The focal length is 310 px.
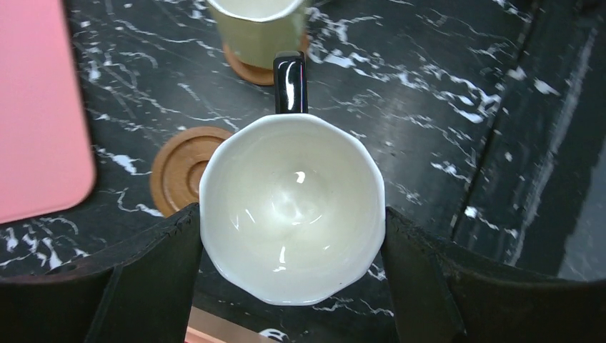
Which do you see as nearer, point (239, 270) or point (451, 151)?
point (239, 270)

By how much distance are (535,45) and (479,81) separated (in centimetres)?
8.0

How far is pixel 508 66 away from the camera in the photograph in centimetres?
34.1

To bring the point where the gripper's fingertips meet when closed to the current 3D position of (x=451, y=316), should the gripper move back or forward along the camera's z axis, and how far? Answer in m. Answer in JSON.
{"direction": "back", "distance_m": 0.069}

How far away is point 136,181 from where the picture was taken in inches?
12.48

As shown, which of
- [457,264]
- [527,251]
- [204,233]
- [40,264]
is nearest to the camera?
[457,264]

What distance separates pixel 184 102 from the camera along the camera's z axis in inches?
12.74

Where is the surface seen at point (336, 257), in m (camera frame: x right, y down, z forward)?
(0.018, 0.038, 0.140)

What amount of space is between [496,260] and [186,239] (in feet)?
1.112

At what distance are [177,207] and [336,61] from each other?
0.226 metres

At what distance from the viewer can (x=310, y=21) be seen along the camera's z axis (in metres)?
0.334

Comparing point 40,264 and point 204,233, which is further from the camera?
point 40,264

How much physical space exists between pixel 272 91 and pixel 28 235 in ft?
0.946

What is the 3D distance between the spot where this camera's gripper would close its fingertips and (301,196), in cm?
1.1

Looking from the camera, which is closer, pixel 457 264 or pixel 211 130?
pixel 457 264

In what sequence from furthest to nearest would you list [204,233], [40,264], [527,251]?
1. [527,251]
2. [40,264]
3. [204,233]

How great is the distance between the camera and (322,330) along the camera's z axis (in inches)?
12.46

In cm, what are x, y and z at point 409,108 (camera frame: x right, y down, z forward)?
(12.1, -7.2, 33.3)

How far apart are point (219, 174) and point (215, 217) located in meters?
0.020

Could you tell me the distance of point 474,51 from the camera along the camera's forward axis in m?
0.340

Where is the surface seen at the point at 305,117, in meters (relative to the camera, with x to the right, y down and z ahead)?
(0.004, -0.025, 0.136)

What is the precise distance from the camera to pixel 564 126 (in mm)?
339

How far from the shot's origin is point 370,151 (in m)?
0.329

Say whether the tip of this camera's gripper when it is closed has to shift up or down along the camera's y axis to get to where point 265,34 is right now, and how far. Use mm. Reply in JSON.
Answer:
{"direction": "up", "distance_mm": 122}

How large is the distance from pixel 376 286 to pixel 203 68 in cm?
29.2

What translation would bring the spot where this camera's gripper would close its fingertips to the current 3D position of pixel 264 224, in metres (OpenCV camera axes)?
(-0.014, 0.007, 0.003)

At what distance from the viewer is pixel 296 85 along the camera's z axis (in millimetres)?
147
